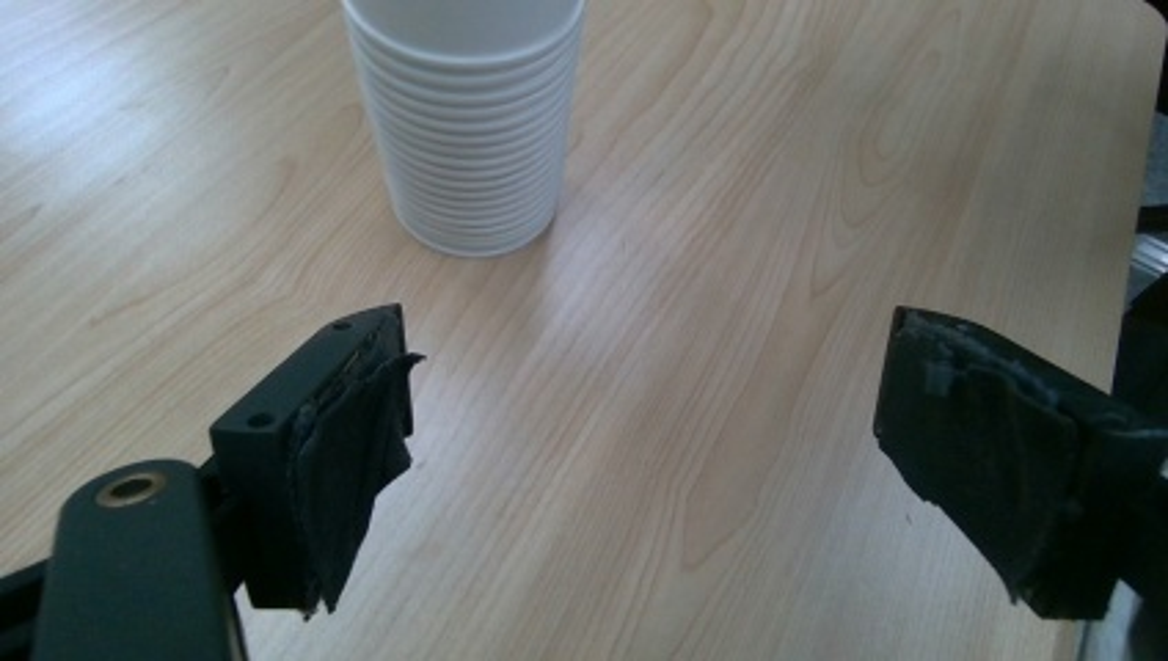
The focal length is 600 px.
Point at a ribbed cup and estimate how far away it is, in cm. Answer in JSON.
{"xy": [466, 125], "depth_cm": 18.0}
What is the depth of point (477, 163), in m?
0.197
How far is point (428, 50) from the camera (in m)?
0.159
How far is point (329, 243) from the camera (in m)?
0.239
